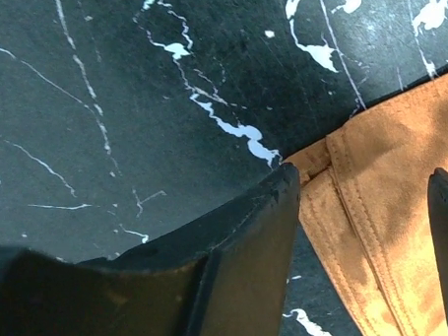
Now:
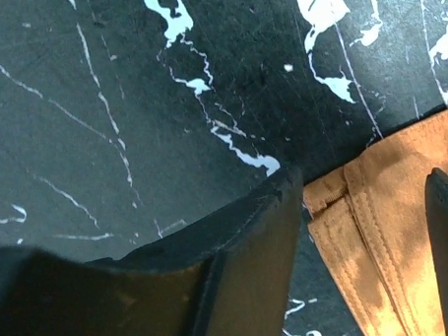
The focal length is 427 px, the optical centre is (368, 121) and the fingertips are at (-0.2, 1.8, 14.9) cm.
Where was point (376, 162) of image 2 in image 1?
[359, 134]
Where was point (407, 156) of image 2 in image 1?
[390, 128]
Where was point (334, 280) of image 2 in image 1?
[317, 256]
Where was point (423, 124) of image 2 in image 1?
[407, 95]
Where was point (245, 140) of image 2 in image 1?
[226, 108]
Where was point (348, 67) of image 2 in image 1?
[330, 35]
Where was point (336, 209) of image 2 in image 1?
[319, 182]
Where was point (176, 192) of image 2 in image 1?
[155, 161]
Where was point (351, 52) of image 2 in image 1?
[333, 19]
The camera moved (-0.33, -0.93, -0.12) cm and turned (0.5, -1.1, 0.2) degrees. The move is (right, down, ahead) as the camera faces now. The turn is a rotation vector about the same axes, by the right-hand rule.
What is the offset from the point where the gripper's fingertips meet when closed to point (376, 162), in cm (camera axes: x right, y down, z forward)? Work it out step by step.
In image 1: (359, 134)
Lens distortion: small
Without the rotation = (359, 134) rotated by (-0.5, 1.1, -0.2) degrees = (367, 138)
Shift in y = 138 - 162 = -24 px
Pixels from centre = 138 - 121 = 17 px
Depth = (focal length * move down - pixels from centre * move ahead) / shift = (427 * (-0.93) - 17 * (-0.12)) / (-24) = (-397.11 - (-2.04)) / (-24) = -395.07 / (-24) = 16.5 cm
Right of the camera = (x - centre x) * depth / focal length = (376 - 368) * 16.5 / 427 = 0.3 cm
Down from the camera = (y - centre y) * depth / focal length = (162 - 121) * 16.5 / 427 = 1.6 cm
Offset = (right, down, depth) - fingertips = (0.3, 1.6, 16.5) - (-0.2, 1.8, 14.9) = (0.5, -0.2, 1.6) cm
Between the fingers? maybe
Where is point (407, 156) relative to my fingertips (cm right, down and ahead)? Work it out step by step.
In image 1: (390, 128)
Lens distortion: small
Without the rotation = (390, 128) rotated by (-0.5, 1.1, -0.2) degrees = (398, 132)
Shift in y = 132 - 156 = -24 px
Pixels from centre = 132 - 121 = 11 px
Depth = (focal length * move down - pixels from centre * move ahead) / shift = (427 * (-0.93) - 11 * (-0.12)) / (-24) = (-397.11 - (-1.32)) / (-24) = -395.79 / (-24) = 16.5 cm
Right of the camera = (x - centre x) * depth / focal length = (407 - 368) * 16.5 / 427 = 1.5 cm
Down from the camera = (y - centre y) * depth / focal length = (156 - 121) * 16.5 / 427 = 1.4 cm
Offset = (right, down, depth) - fingertips = (1.5, 1.4, 16.5) - (-0.2, 1.8, 14.9) = (1.7, -0.4, 1.6) cm
Between the fingers? maybe
